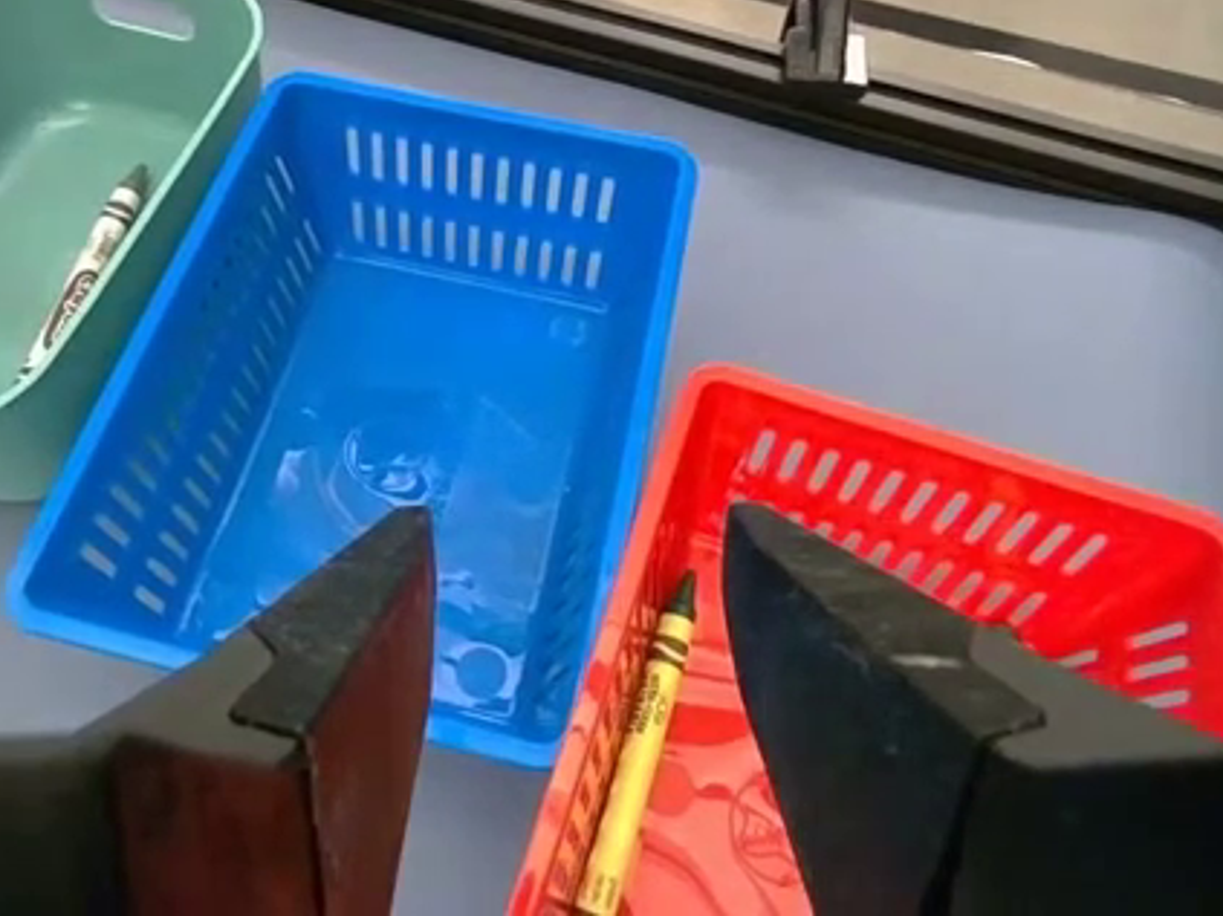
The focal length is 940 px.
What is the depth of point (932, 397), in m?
0.266
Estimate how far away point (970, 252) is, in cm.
29.1
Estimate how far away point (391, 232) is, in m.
0.274
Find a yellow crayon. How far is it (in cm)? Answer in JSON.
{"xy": [634, 741], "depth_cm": 20.8}
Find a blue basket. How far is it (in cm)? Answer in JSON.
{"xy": [417, 371], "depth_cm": 26.5}
